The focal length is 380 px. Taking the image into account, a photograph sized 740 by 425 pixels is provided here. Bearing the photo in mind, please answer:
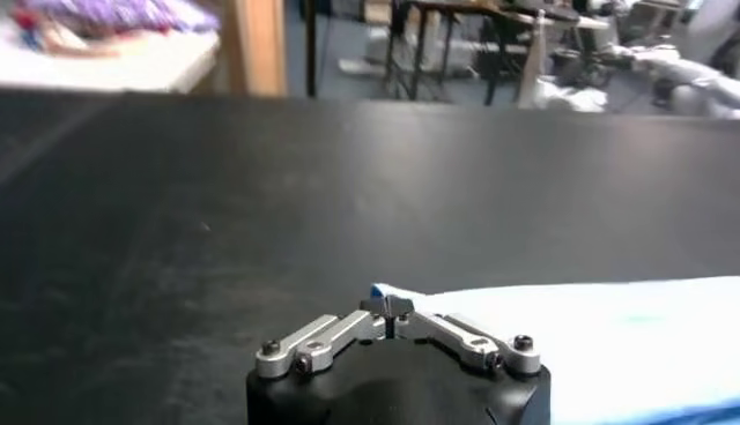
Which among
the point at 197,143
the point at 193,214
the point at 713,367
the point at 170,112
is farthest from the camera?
the point at 170,112

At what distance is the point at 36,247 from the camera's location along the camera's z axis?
0.259 metres

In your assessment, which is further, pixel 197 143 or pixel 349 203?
pixel 197 143

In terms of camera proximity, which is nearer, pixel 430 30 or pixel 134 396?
pixel 134 396

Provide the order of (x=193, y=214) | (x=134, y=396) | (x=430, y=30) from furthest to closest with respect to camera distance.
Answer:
(x=430, y=30)
(x=193, y=214)
(x=134, y=396)

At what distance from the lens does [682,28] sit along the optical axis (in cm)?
158.3

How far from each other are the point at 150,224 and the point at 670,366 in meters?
0.358

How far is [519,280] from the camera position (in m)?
0.275

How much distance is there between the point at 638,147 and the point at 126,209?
0.587 metres

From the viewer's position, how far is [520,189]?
0.381m

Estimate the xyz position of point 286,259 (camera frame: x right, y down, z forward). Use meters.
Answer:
(-0.061, 0.032, 0.272)

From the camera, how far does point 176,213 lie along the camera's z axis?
0.993ft

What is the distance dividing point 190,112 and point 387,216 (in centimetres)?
30.1

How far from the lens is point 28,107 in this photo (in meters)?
0.437

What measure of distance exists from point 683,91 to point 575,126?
1.520 meters

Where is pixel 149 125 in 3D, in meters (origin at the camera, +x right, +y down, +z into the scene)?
(-0.250, -0.101, 0.427)

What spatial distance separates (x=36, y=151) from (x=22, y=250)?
0.517ft

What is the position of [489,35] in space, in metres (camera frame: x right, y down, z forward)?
(1.203, -1.816, 3.834)

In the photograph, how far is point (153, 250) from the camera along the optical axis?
0.268m

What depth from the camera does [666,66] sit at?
1405 mm

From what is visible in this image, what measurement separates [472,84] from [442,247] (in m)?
3.582

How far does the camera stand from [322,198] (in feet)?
1.112
